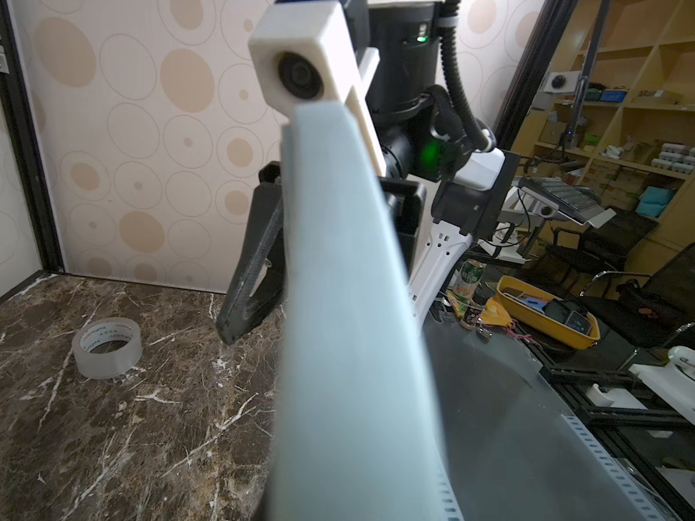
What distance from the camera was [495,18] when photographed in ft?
2.015

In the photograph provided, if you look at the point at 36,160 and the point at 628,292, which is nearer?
the point at 36,160

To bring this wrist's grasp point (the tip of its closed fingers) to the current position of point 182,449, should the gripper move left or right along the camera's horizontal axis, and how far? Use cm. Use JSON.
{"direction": "left", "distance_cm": 23.0}

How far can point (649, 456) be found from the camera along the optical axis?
0.656m

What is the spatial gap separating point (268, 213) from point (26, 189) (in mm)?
790

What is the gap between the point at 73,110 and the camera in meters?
0.550

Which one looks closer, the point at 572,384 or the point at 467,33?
the point at 467,33

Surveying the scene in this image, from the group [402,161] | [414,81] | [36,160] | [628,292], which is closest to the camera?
[414,81]

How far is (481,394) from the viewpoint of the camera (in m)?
0.660

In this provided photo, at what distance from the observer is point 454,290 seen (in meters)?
0.985

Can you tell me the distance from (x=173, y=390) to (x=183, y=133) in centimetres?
48.6

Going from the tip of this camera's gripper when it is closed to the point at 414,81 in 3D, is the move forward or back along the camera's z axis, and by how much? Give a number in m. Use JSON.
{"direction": "forward", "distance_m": 0.105}

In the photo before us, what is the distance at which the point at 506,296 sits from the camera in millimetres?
1206

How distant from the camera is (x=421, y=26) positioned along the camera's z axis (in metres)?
0.179

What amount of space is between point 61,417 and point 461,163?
60.6 centimetres

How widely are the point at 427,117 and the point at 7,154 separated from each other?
80.5 cm

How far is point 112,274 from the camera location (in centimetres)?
71.6

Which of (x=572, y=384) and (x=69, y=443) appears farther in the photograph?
(x=572, y=384)

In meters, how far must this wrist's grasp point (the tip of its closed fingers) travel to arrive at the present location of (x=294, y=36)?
0.121

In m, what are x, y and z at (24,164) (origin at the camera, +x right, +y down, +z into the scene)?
(-0.677, -0.189, 0.551)

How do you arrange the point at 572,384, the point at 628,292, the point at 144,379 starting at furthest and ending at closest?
the point at 628,292 → the point at 572,384 → the point at 144,379

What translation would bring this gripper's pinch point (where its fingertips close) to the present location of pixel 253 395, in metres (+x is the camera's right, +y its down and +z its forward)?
(-0.158, 0.173, 0.411)

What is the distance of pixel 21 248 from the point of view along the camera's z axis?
22.96 inches

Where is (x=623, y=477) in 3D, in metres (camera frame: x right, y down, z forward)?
(0.499, 0.371, 0.581)

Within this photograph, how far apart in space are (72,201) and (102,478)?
1.900 feet

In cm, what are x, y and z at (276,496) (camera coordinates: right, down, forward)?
(-1.0, 2.9, 3.8)

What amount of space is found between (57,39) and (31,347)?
532 mm
